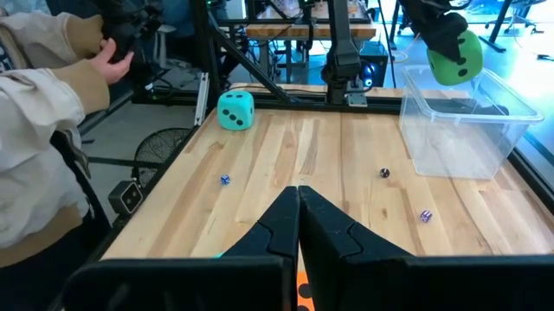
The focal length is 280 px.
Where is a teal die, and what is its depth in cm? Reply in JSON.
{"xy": [235, 103], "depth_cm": 69.6}
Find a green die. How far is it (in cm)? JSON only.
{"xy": [453, 72], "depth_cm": 53.0}
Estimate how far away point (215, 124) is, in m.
0.767
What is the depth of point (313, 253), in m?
0.082
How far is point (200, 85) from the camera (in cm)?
79.1
